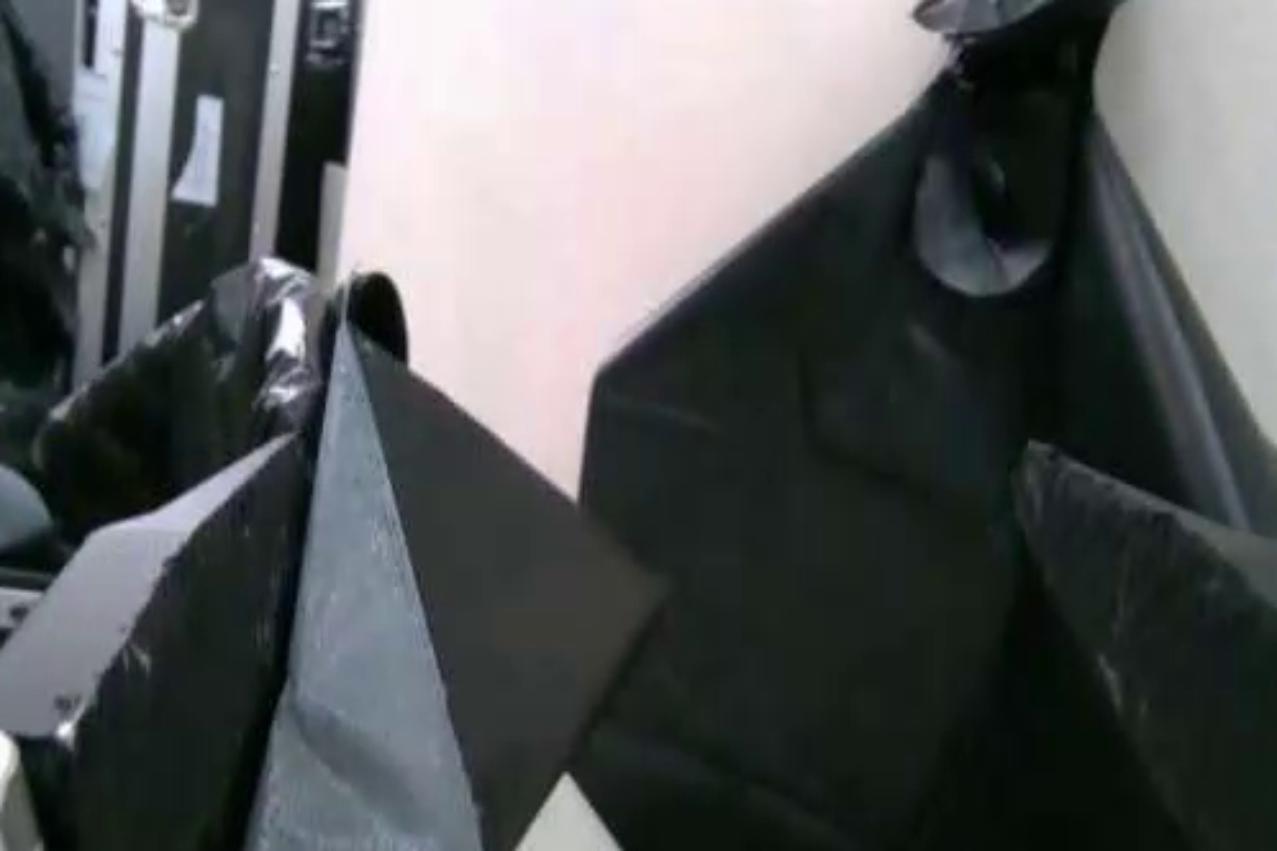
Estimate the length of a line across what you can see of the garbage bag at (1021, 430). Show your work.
True span ≈ 24.2 cm
Endpoints: (587, 428), (1259, 432)
Span in pixels = √((1259 − 587)² + (432 − 428)²) = 672 px
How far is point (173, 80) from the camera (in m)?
1.044
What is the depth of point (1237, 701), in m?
0.083
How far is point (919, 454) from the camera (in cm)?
32.4
